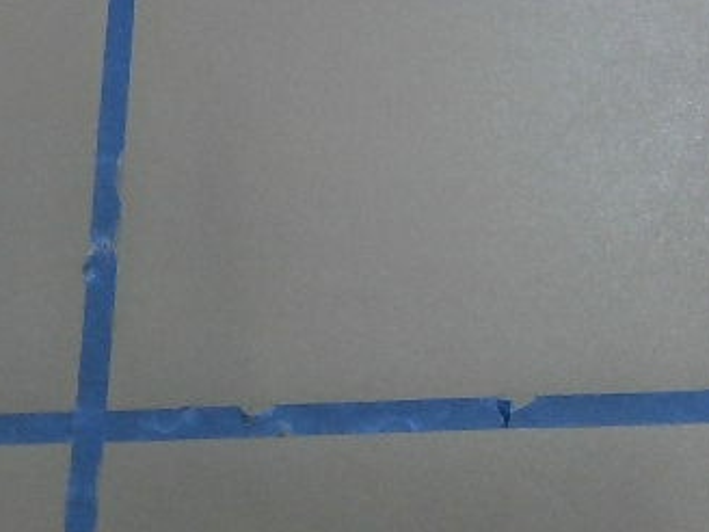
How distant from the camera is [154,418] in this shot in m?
0.310

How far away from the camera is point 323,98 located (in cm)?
34.8

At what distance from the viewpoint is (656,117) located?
332mm

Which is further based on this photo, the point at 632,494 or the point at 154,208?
the point at 154,208

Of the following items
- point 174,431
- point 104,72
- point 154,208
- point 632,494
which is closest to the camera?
point 632,494

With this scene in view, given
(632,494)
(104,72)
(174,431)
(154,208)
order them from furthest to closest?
1. (104,72)
2. (154,208)
3. (174,431)
4. (632,494)

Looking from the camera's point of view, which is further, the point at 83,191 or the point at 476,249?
the point at 83,191

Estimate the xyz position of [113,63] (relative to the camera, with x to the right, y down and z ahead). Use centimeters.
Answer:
(-8.7, -7.3, 36.3)

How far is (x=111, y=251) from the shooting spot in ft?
1.095

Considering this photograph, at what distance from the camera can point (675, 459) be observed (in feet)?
0.947

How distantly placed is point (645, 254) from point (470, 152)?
66 millimetres

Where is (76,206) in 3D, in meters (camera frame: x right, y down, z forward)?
(-0.095, -0.020, 0.342)

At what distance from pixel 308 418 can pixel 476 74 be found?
13.2 centimetres

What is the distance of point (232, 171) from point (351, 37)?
65mm

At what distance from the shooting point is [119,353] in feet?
1.048

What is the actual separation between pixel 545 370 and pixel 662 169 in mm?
79

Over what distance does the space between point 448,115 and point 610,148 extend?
5.5 cm

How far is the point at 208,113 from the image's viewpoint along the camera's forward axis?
350mm

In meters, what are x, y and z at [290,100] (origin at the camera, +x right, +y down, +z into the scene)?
(-0.022, -0.057, 0.349)

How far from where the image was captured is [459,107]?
1.119 feet

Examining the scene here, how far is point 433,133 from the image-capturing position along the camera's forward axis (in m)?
0.338

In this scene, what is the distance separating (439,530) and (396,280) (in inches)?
3.13

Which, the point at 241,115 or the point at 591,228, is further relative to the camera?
the point at 241,115
